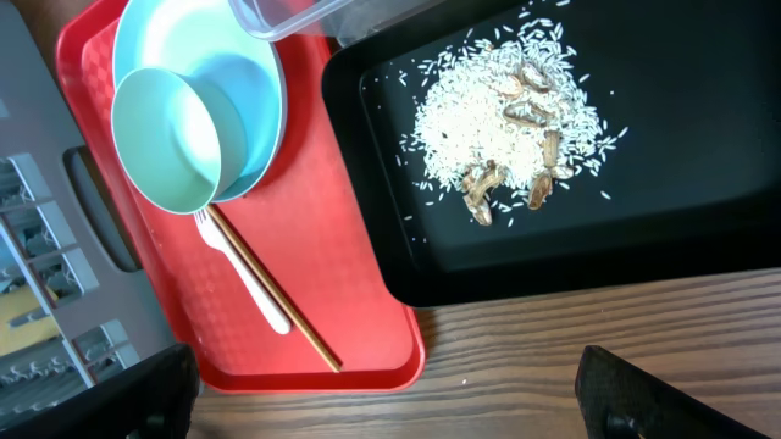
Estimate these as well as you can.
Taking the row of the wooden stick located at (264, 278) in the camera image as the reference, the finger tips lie below it.
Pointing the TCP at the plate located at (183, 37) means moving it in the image up.
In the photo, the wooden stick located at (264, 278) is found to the left of the gripper.
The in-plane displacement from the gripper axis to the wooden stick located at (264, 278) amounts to 12.0 cm to the left and 14.1 cm down.
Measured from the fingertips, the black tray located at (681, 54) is 24.5 cm away.
